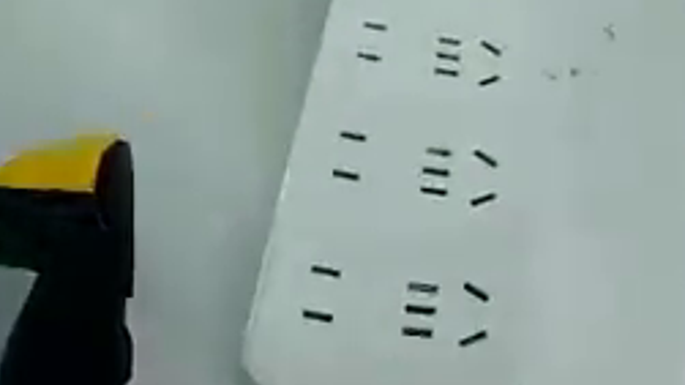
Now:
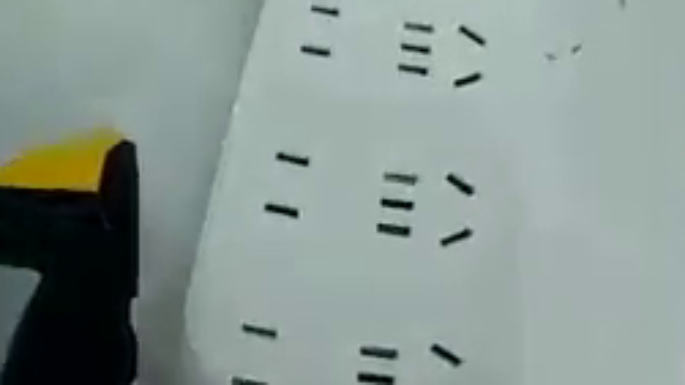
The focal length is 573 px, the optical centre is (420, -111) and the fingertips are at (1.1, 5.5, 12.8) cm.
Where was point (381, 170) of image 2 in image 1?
[423, 146]
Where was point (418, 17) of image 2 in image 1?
[449, 33]
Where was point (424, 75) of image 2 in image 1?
[455, 76]
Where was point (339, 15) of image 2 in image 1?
[386, 29]
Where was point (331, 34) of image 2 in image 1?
[380, 44]
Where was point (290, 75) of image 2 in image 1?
[349, 73]
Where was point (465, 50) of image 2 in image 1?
[486, 59]
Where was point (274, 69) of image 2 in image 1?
[337, 70]
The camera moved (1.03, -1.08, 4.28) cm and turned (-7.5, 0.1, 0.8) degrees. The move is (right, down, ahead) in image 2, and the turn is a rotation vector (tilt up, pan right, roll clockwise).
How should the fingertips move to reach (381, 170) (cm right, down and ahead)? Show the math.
Match in image 1: (423, 146)
Lens distortion: noticeable, but triangulation still works here
With the camera's turn undone = (423, 146) rotated by (7.5, -0.1, -0.8) degrees = (425, 60)
Parallax in y = 60 − 170 = -110 px
Pixels from centre = 60 − (-111) = 171 px
Depth = (focal length × move down − pixels from centre × move ahead) / parallax = (573 × (-1.08) − 171 × 4.28) / (-110) = (-618.84 − 731.88) / (-110) = -1350.72 / (-110) = 12.3 cm
Right of the camera ≈ -0.9 cm
Down from the camera ≈ 6.6 cm
From the fingertips = (right, down, depth) − fingertips = (-0.9, 6.6, 12.3) − (1.1, 5.5, 12.8) = (-2.0, 1.1, -0.5) cm
If I closed now, would that point be between the fingertips? maybe
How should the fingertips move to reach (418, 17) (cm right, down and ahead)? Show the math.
Match in image 1: (449, 33)
Lens distortion: small
With the camera's turn undone = (449, 33) rotated by (7.5, -0.1, -0.8) degrees = (449, -45)
Parallax in y = -45 − 17 = -62 px
Pixels from centre = -45 − (-111) = 66 px
Depth = (focal length × move down − pixels from centre × move ahead) / parallax = (573 × (-1.08) − 66 × 4.28) / (-62) = (-618.84 − 282.48) / (-62) = -901.32 / (-62) = 14.5 cm
Right of the camera = (x − centre x) × depth / focal length = (418 − 420) × 14.5 / 573 = -0.1 cm
Down from the camera = (y − centre y) × depth / focal length = (17 − (-111)) × 14.5 / 573 = 3.2 cm
From the fingertips = (right, down, depth) − fingertips = (-0.1, 3.2, 14.5) − (1.1, 5.5, 12.8) = (-1.2, -2.3, 1.7) cm
If I closed now, would that point be between the fingertips? no
